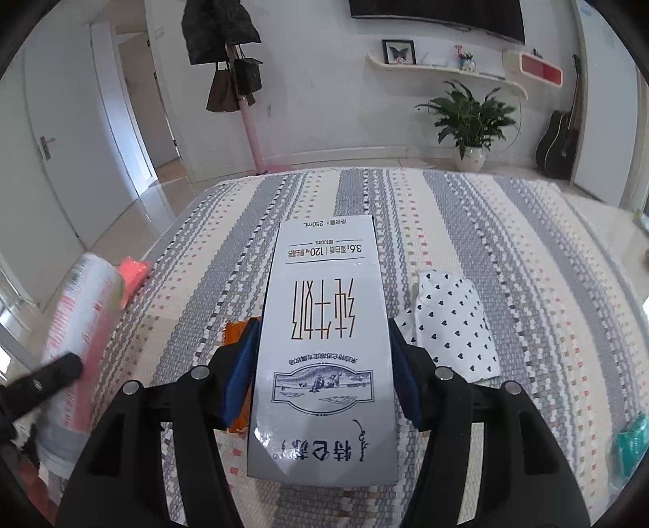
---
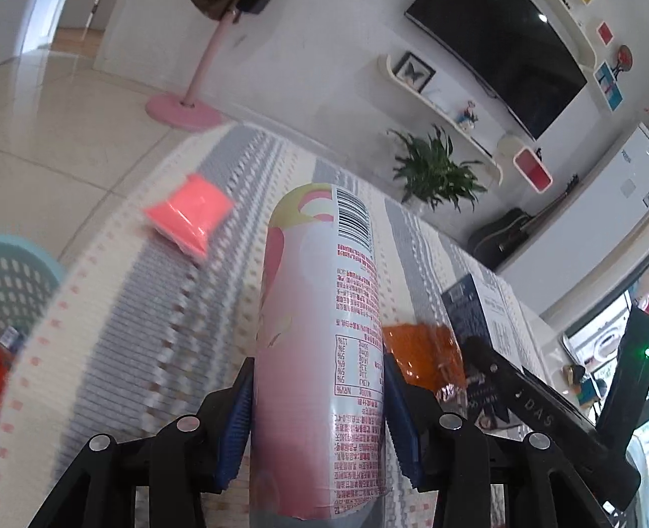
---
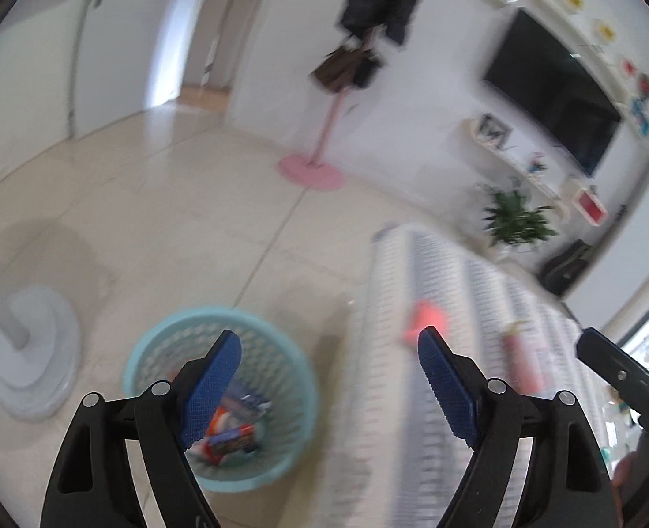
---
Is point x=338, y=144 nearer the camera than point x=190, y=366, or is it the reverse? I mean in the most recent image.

Point x=190, y=366

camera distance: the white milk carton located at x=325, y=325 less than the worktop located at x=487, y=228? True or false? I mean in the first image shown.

True

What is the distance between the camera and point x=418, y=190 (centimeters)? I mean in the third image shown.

About 160.2 cm

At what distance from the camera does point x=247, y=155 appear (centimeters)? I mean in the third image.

About 138.5 cm

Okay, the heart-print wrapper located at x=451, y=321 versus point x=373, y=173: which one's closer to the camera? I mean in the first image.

The heart-print wrapper located at x=451, y=321

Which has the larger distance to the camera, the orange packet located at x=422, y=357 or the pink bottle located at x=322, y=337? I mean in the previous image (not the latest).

The orange packet

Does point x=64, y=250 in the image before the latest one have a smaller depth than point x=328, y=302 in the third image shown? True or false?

True

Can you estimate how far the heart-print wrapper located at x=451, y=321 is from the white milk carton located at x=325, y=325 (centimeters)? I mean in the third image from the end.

About 9.0 cm

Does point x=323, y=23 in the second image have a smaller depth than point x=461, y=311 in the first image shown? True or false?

False

